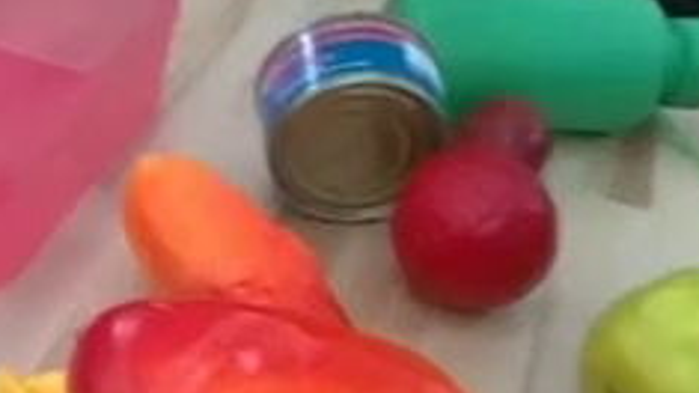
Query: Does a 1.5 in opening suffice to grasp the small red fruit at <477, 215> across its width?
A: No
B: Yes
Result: A
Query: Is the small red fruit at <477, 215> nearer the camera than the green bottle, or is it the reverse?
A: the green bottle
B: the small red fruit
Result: B
